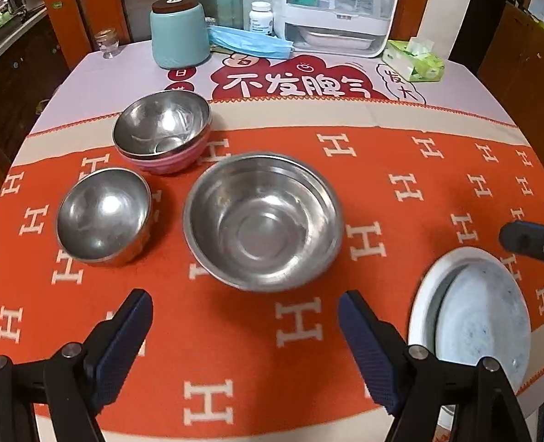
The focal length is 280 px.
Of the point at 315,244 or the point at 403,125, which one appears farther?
the point at 403,125

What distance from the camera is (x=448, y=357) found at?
0.239m

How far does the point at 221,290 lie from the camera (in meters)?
0.273

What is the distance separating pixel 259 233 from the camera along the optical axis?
1.007 feet

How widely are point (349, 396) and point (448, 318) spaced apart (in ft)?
0.450

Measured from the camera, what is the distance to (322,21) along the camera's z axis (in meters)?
0.451

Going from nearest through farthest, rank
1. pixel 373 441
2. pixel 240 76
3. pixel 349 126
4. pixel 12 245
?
pixel 373 441
pixel 12 245
pixel 349 126
pixel 240 76

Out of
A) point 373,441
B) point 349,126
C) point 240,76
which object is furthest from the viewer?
point 240,76

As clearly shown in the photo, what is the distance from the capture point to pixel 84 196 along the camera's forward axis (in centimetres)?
25.8

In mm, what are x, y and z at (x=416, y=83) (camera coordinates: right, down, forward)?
(337, -306, 526)

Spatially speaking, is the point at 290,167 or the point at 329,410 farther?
the point at 290,167

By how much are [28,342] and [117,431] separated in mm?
147

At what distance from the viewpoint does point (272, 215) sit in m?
0.318

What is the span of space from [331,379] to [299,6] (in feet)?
1.937

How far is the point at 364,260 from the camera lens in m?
0.303

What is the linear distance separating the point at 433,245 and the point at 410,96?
0.338 metres

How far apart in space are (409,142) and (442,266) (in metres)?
0.221

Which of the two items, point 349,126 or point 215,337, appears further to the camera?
point 349,126

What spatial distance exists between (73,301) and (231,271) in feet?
0.600

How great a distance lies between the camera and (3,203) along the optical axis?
0.959ft

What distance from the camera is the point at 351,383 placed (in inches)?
9.28

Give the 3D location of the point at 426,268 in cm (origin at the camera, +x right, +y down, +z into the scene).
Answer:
(18.9, 5.7, 30.3)

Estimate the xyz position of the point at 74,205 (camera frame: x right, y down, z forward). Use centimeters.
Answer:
(-21.0, -1.7, 24.9)
